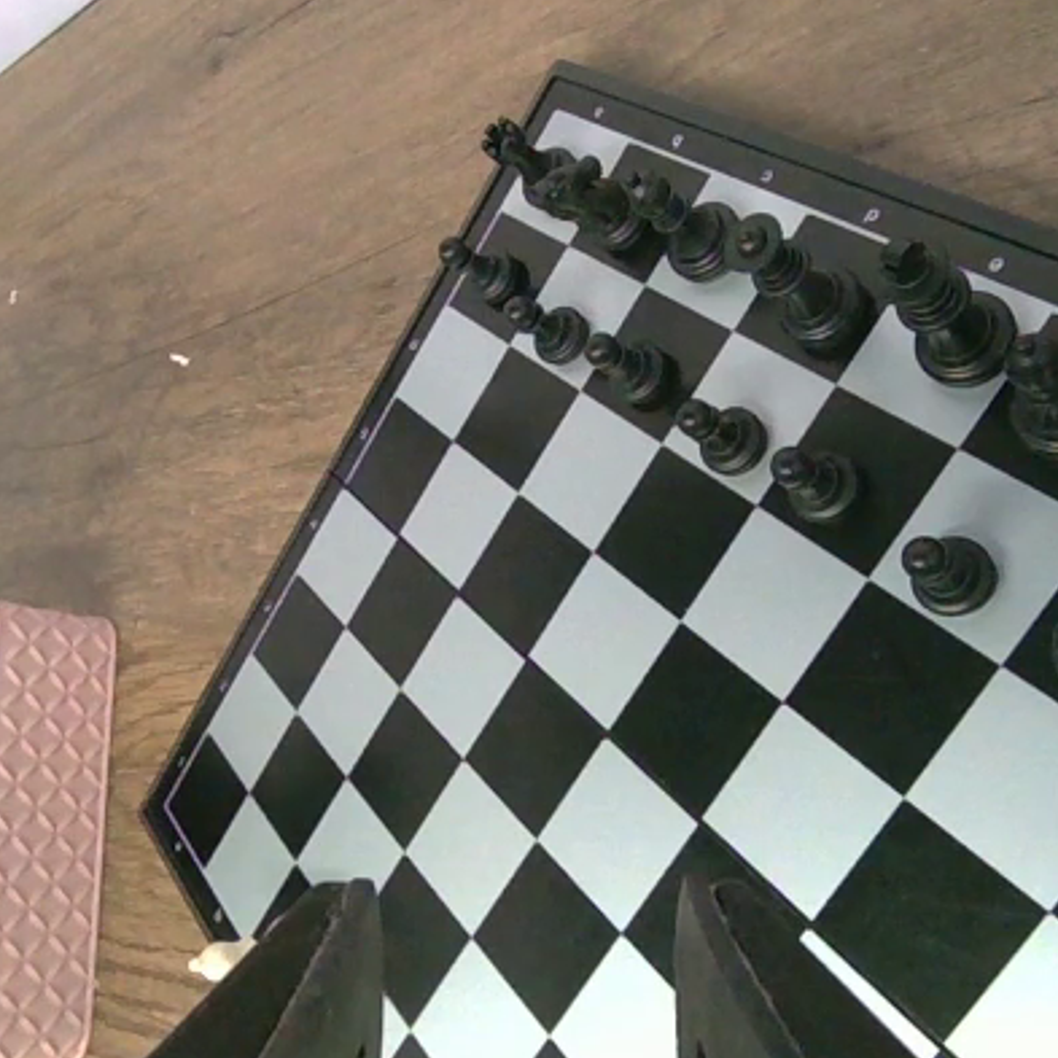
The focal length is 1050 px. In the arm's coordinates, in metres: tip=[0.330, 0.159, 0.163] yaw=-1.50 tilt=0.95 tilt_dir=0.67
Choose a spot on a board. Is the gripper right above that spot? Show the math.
Board: at (547, 671)
Going straight down, the gripper lands at: (967, 918)
Error right in the image ≈ -0.094 m
Error up in the image ≈ 0.058 m
Image right, in the arm's axes = (cos(yaw), sin(yaw)) = (cos(-1.50), sin(-1.50)) = (0.071, -0.997)
Image up, in the arm's axes = (-sin(yaw), cos(yaw)) = (0.997, 0.071)
Move = error right · image right + error up · image up = -0.094 · (0.071, -0.997) + 0.058 · (0.997, 0.071) = (0.051, 0.098) m
Goal = tip + move = (0.330, 0.159) + (0.051, 0.098) = (0.381, 0.257) m
Distance to move = √(0.051² + 0.098²) = 0.110 m
Lined up (within 0.02 m)? 0.110 ≥ 0.02, so no
